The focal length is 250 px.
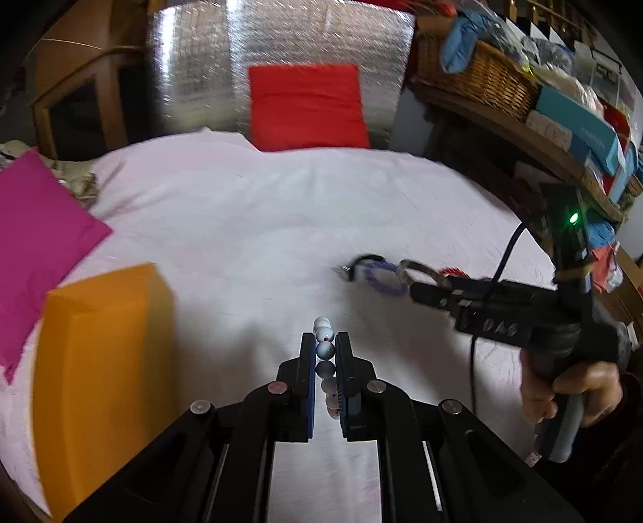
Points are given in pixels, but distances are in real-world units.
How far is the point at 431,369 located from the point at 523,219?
80.2 centimetres

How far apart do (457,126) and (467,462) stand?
1.26m

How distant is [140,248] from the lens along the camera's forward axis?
0.32 meters

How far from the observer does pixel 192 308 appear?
0.26 meters

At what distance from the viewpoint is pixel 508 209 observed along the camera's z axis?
1.766 ft

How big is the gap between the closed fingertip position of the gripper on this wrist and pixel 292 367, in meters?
0.04

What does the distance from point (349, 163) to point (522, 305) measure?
1.787 feet

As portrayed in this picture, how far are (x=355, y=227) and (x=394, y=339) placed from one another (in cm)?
18.9

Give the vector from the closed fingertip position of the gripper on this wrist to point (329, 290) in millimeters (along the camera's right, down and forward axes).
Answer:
(11, -19, 166)

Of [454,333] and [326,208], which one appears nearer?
[454,333]

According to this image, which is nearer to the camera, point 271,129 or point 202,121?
point 271,129

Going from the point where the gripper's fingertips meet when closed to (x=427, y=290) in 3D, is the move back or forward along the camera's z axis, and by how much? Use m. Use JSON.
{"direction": "forward", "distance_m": 0.061}

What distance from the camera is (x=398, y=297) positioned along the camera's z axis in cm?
29.4

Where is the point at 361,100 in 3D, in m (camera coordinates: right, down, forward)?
(0.163, -0.706, 0.800)

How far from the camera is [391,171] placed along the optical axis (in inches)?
22.00

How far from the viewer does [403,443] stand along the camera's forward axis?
0.161ft

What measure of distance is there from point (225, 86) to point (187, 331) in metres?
0.90

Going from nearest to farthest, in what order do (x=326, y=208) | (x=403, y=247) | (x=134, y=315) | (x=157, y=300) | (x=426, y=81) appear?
1. (x=157, y=300)
2. (x=134, y=315)
3. (x=403, y=247)
4. (x=326, y=208)
5. (x=426, y=81)

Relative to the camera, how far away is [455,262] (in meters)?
0.35

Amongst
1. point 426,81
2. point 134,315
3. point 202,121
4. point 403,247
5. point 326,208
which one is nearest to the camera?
point 134,315

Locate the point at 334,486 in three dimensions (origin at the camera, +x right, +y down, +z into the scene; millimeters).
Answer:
(12, 181, 157)

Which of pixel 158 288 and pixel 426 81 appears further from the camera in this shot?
pixel 426 81

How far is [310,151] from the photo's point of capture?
1.952ft

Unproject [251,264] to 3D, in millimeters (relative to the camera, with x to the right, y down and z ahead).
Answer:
(-90, -16, 315)

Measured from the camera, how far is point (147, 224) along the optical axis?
0.37 meters

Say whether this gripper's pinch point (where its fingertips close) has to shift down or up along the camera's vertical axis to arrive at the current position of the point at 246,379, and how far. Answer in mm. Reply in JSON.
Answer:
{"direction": "down", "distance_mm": 64}

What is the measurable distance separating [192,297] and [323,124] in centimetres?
68.6
